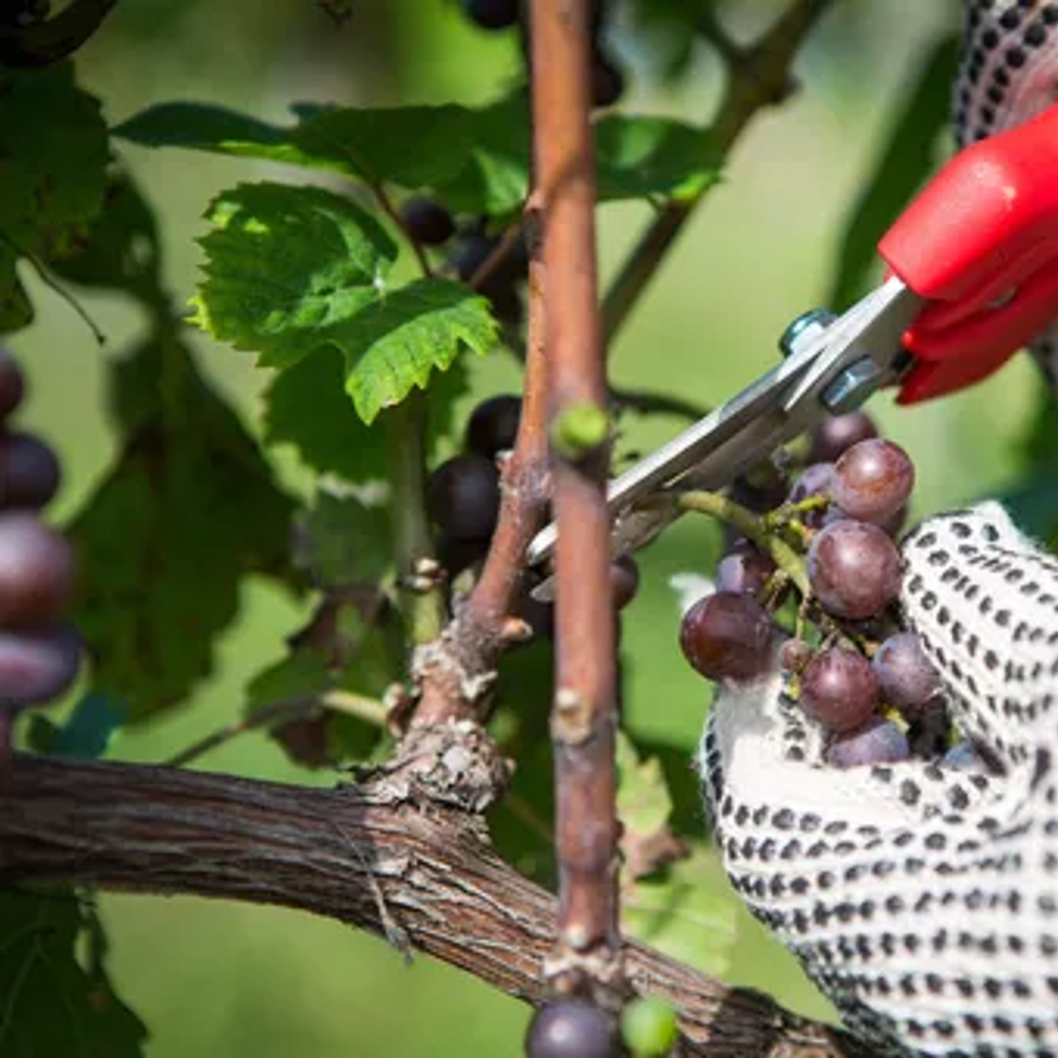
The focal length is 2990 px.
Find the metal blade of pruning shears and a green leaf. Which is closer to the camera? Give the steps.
Metal blade of pruning shears: pixel (757, 418), depth ~ 57.1 cm
Green leaf: pixel (172, 530), depth ~ 74.6 cm
Compare the depths: 57.1 < 74.6
Closer: metal blade of pruning shears
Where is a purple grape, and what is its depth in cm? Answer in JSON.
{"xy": [854, 571], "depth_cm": 54.7}
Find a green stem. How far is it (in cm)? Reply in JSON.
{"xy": [412, 521], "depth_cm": 60.1}
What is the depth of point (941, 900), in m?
0.513
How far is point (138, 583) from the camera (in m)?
0.743
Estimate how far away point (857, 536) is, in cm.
54.9
